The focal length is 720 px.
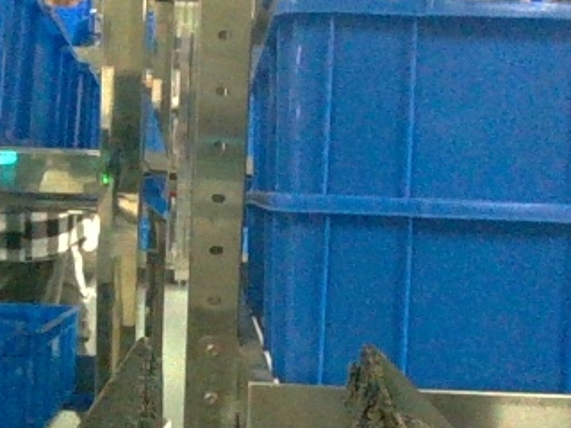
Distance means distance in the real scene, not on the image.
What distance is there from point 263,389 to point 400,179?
0.658 ft

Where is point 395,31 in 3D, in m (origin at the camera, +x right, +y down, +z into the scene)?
(0.085, -0.146, 0.584)

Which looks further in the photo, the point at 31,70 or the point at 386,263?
the point at 31,70

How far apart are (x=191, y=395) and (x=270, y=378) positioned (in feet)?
0.454

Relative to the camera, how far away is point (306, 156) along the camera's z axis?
584 millimetres

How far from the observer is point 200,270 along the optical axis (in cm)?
67.8

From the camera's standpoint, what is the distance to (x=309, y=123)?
583 mm

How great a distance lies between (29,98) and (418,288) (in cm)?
45.1

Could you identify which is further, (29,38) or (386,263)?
(29,38)

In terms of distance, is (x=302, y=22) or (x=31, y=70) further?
(x=31, y=70)

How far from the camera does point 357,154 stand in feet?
1.927

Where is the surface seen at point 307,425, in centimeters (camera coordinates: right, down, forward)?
(1.6, 16.8, 57.5)

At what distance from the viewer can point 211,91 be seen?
2.175ft

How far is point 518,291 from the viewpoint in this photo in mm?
604

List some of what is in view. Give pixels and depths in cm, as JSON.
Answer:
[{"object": "shelf", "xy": [229, 120], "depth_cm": 66.8}]

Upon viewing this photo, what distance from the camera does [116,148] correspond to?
629 millimetres

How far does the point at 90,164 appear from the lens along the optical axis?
2.081ft

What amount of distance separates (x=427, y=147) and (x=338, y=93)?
3.28 inches
